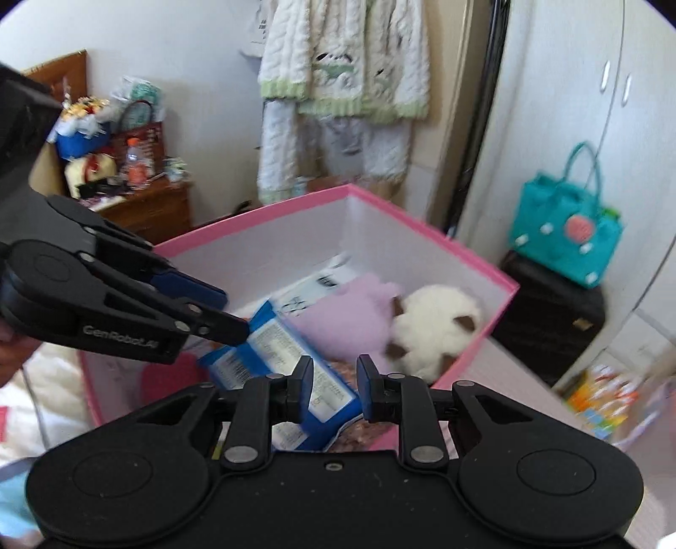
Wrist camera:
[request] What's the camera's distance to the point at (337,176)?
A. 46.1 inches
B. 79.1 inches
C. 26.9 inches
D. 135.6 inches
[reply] A.
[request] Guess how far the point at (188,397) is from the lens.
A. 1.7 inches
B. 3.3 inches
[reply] B.
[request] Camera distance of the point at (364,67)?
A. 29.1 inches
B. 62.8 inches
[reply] A.
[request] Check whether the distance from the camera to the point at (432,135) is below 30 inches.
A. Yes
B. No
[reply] B.
